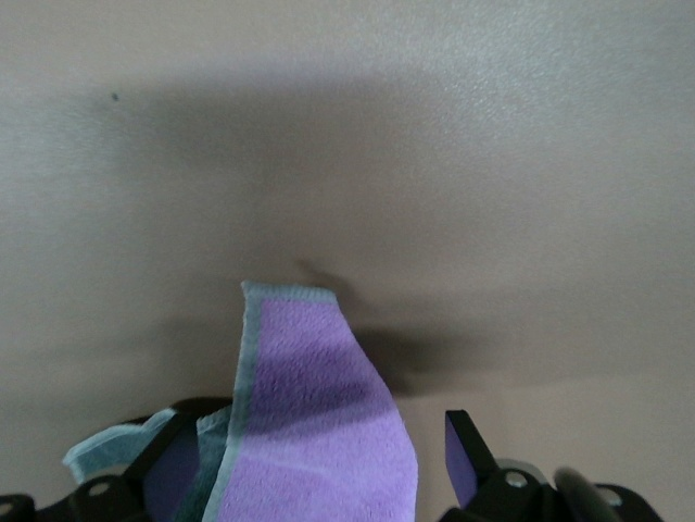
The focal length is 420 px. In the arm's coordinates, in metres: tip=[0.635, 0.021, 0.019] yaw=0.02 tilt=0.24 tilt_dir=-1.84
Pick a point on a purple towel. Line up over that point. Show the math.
Purple towel: pixel (319, 448)
Going straight down, the gripper lands at: (324, 403)
Offset right in the image ≈ -0.002 m
Offset up in the image ≈ -0.021 m
Image right, in the arm's axes = (cos(yaw), sin(yaw)) = (cos(0.02), sin(0.02)) = (1.000, 0.020)
Image up, in the arm's axes = (-sin(yaw), cos(yaw)) = (-0.020, 1.000)
Move = offset right × image right + offset up × image up = -0.002 × (1.000, 0.020) + (-0.021) × (-0.020, 1.000) = (-0.002, -0.021) m
Target = tip + move = (0.635, 0.021) + (-0.002, -0.021) = (0.633, 0.000) m
Length of the move = √((-0.002)² + (-0.021)²) = 0.021 m
Lined up before the move (within 0.02 m)? 0.021 ≥ 0.02, so no
